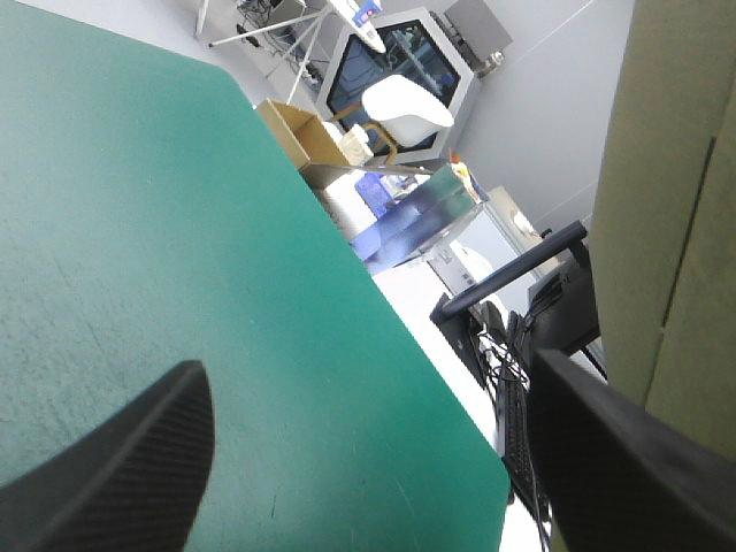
remaining TCP advance to the teal-green cover at (167, 240) (meters)? Just the number.

0.383

Must the end effector translate rightward to align with the teal-green cover at (167, 240)?

No

